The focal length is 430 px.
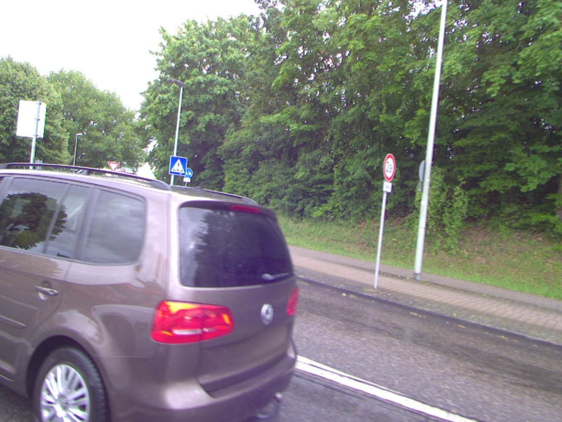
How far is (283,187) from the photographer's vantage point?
22726mm

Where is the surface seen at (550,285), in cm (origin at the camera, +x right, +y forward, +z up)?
(799, 1361, -214)

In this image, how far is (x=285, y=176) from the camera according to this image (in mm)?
23112

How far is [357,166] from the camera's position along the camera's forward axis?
18.9 m

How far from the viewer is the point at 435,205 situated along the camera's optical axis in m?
16.2

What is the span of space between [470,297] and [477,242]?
21.0 ft

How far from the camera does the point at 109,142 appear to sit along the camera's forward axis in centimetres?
6803

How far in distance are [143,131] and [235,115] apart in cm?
1598

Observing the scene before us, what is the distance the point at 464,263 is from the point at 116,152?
6411 centimetres

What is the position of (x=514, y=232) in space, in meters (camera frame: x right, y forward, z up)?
(8.30, 16.18, -0.74)

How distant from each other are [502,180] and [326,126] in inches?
324

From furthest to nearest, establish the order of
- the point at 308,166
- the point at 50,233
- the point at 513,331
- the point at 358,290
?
the point at 308,166, the point at 358,290, the point at 513,331, the point at 50,233

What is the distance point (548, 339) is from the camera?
7.51m

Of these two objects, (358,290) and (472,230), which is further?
(472,230)

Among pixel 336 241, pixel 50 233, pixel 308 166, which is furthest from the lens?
pixel 308 166

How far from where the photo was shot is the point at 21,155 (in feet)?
157

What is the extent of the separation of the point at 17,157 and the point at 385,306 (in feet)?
171

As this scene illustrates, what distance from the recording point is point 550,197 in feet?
49.2

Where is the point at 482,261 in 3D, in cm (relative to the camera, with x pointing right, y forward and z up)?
(680, 1535, -165)

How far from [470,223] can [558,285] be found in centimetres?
418

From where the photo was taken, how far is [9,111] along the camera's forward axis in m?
45.8

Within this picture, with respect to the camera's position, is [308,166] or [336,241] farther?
[308,166]

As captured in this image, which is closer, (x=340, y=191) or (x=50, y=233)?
(x=50, y=233)
